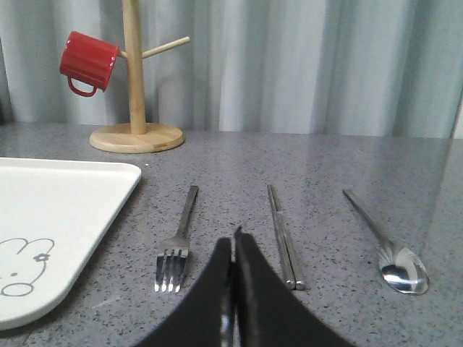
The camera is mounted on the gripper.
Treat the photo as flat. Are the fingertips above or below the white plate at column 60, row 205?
Below
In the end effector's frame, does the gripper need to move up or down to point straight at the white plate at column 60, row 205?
Down
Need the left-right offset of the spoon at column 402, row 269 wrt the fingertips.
Right: 13.4 cm
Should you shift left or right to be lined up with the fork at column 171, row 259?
Left
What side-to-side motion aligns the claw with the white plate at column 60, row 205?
Left: 17.7 cm
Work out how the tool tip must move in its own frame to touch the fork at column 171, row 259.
Left: 5.0 cm, down: 9.8 cm, forward: 14.0 cm
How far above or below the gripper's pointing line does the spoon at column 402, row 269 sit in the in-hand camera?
Down: 10.8 cm
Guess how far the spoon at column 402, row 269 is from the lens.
28.7 cm
